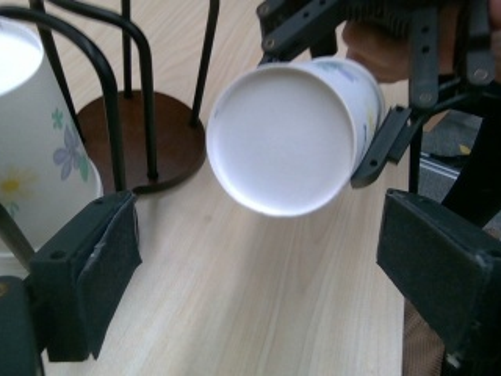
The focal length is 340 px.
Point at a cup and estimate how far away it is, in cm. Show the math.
Position in the image: (295, 118)
Endpoints: (289, 64), (304, 214)
Span in the image = √((304 - 289)² + (214 - 64)²) = 151 px
Real span ≈ 5.0 cm
Depth = focal length · real span / span in the image = 340 · 5.0 / 151 = 11.3 cm
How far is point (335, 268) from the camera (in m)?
0.24
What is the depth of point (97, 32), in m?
0.36
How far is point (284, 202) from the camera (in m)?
0.12
